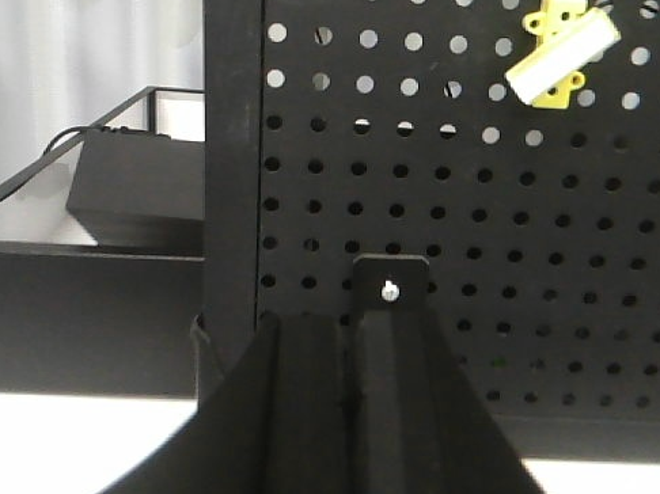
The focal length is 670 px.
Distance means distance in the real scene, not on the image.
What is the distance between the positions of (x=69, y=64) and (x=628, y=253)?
2.763 feet

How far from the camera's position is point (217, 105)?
23.1 centimetres

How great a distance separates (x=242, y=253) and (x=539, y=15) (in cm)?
13.5

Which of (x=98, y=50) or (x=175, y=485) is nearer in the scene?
(x=175, y=485)

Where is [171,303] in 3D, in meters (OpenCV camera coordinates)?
(-0.069, 0.024, 0.299)

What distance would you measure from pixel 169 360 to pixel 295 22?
0.166 meters

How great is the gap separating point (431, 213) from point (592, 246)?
0.062 meters

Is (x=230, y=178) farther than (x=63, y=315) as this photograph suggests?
No

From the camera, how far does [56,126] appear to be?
3.102 feet

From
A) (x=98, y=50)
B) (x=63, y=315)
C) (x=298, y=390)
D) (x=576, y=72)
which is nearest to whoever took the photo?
(x=298, y=390)

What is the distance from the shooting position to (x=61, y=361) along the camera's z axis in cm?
31.1

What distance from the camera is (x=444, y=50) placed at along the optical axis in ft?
0.741

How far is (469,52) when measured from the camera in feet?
0.742

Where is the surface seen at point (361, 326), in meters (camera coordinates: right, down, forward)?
(0.005, 0.011, 0.099)

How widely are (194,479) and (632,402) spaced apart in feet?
0.847

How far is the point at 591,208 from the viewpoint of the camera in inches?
9.77

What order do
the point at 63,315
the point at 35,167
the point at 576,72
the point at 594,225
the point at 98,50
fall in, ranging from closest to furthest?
the point at 576,72, the point at 594,225, the point at 63,315, the point at 35,167, the point at 98,50

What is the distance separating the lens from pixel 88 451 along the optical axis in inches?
11.51

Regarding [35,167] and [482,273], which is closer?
[482,273]

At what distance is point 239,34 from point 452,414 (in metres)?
0.173

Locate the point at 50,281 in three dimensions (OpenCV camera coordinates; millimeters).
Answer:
(-119, 14, 295)

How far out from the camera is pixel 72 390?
1.041 ft

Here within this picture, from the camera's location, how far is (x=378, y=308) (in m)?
0.259
